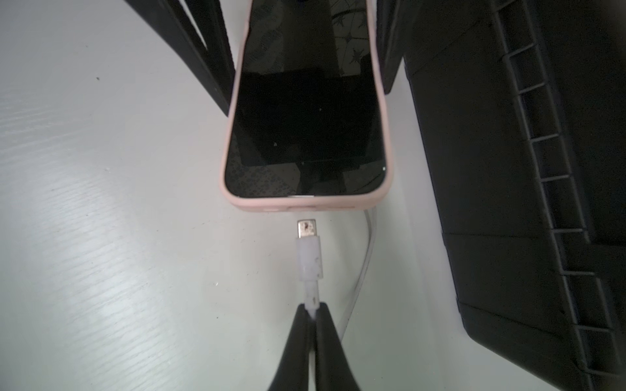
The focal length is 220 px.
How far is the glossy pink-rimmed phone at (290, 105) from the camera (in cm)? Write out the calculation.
True size ≈ 6.7 cm
Edges: (230, 105), (385, 105)
Apparent size = 385 − 230 = 155 px
Distance from the camera = focal length × true size / apparent size = 220 × 6.7 / 155 = 9.5 cm
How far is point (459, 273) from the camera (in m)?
0.23
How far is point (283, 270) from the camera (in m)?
0.19
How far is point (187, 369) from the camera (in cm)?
15.4
